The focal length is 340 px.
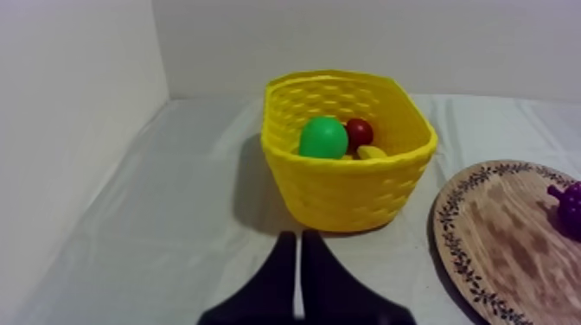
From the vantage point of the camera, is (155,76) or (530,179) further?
(155,76)

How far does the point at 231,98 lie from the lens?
0.726m

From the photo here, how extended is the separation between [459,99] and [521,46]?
0.210 meters

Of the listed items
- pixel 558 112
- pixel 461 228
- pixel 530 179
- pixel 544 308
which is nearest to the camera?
pixel 544 308

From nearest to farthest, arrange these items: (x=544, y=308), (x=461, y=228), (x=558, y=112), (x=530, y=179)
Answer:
(x=544, y=308) < (x=461, y=228) < (x=530, y=179) < (x=558, y=112)

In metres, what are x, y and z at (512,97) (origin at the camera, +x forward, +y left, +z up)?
(0.642, -0.516, 0.159)

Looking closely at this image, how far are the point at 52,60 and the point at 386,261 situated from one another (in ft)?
1.680

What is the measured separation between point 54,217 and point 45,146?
0.331 ft

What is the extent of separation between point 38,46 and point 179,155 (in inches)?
11.96

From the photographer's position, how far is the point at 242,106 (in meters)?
0.677

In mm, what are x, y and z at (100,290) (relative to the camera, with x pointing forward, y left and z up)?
(338, 230, -152)

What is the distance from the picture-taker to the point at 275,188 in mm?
455

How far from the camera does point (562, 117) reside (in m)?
0.554

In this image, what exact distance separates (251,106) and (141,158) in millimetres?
243

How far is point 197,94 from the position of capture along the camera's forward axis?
75.5cm

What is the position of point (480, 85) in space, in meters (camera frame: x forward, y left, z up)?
(0.648, -0.426, 0.180)

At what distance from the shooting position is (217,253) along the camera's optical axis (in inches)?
14.72

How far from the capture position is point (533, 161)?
451mm

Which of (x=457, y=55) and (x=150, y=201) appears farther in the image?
(x=457, y=55)

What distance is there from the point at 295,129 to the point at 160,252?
0.878 ft

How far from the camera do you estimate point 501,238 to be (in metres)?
0.341

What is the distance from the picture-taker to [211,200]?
45.1cm

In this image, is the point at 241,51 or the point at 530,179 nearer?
the point at 530,179
